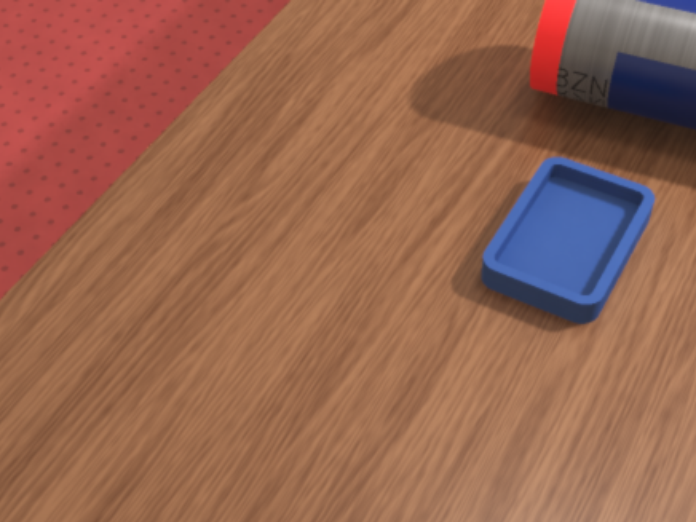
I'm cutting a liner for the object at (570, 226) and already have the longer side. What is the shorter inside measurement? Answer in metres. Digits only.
0.05

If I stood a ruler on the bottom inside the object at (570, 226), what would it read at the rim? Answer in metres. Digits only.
0.01

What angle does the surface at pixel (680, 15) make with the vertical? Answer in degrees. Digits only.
71

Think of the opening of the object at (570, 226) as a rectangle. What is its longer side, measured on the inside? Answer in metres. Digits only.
0.08

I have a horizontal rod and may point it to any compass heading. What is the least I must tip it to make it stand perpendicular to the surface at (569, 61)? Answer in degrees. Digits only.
11

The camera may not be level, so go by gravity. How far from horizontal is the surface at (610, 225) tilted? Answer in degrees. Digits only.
0

